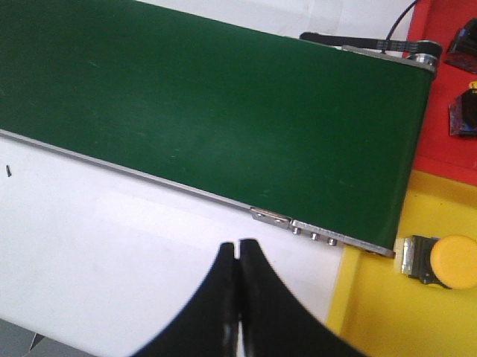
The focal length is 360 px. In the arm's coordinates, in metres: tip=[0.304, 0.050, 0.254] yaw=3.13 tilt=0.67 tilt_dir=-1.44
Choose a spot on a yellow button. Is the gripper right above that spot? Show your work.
Yellow button: pixel (455, 252)
Spot straight below the gripper: (268, 277)
Offset right in the image ≈ 0.130 m
Offset up in the image ≈ 0.013 m
Image right, in the arm's axes = (cos(yaw), sin(yaw)) = (cos(3.13), sin(3.13)) = (-1.000, 0.012)
Image up, in the arm's axes = (-sin(yaw), cos(yaw)) = (-0.012, -1.000)
Move = offset right × image right + offset up × image up = 0.130 × (-1.000, 0.012) + 0.013 × (-0.012, -1.000) = (-0.130, -0.011) m
Target = tip + move = (0.304, 0.050) + (-0.130, -0.011) = (0.174, 0.039) m
Distance to move = √((-0.130)² + (-0.011)²) = 0.130 m
Lined up (within 0.02 m)? 0.130 ≥ 0.02, so no
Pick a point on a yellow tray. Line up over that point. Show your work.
Yellow tray: pixel (390, 315)
Spot straight below the gripper: (268, 277)
Offset right in the image ≈ 0.100 m
Offset up in the image ≈ -0.034 m
Image right, in the arm's axes = (cos(yaw), sin(yaw)) = (cos(3.13), sin(3.13)) = (-1.000, 0.012)
Image up, in the arm's axes = (-sin(yaw), cos(yaw)) = (-0.012, -1.000)
Move = offset right × image right + offset up × image up = 0.100 × (-1.000, 0.012) + (-0.034) × (-0.012, -1.000) = (-0.100, 0.035) m
Target = tip + move = (0.304, 0.050) + (-0.100, 0.035) = (0.204, 0.085) m
Distance to move = √((-0.100)² + 0.035²) = 0.106 m
Lined up before the move (within 0.02 m)? 0.106 ≥ 0.02, so no
